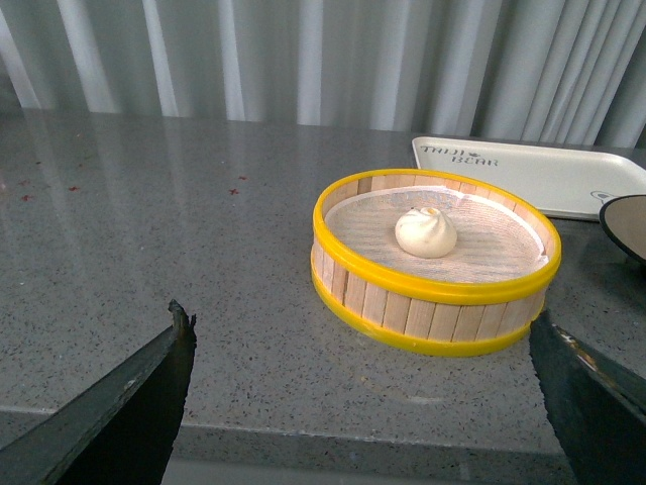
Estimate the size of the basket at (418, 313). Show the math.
Physical size ≈ 18.5 cm
Edges: (314, 239), (548, 286)
Apparent size = √((548 - 314)² + (286 - 239)²) = 239 px
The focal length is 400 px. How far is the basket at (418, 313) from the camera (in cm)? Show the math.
Depth = focal length × physical size / apparent size = 400 × 18.5 / 239 = 31.0 cm
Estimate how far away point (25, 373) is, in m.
0.28
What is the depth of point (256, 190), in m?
0.55
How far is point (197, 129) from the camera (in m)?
0.76
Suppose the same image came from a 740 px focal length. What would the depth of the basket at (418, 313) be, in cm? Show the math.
Depth = focal length × physical size / apparent size = 740 × 18.5 / 239 = 57.3 cm
